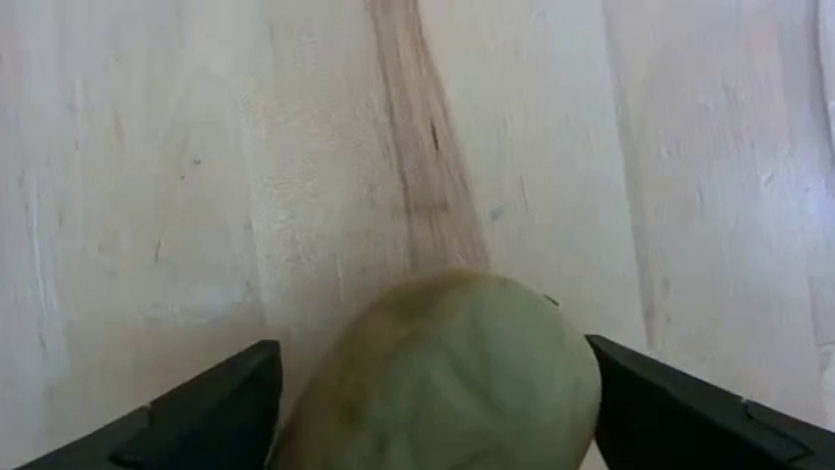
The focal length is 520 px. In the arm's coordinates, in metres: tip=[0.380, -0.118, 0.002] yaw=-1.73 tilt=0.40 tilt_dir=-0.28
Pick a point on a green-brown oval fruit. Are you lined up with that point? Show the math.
Green-brown oval fruit: at (434, 439)
Going straight down, the gripper lands at: (441, 368)
Error right in the image ≈ -0.004 m
Error up in the image ≈ -0.010 m
Image right, in the arm's axes = (cos(yaw), sin(yaw)) = (cos(-1.73), sin(-1.73)) = (-0.159, -0.987)
Image up, in the arm's axes = (-sin(yaw), cos(yaw)) = (0.987, -0.159)
Move = error right × image right + error up × image up = -0.004 × (-0.159, -0.987) + (-0.010) × (0.987, -0.159) = (-0.009, 0.006) m
New position = tip + move = (0.380, -0.118) + (-0.009, 0.006) = (0.371, -0.112) m
Distance to move = √((-0.009)² + 0.006²) = 0.011 m
Lined up (within 0.02 m)? 0.011 < 0.02, so yes
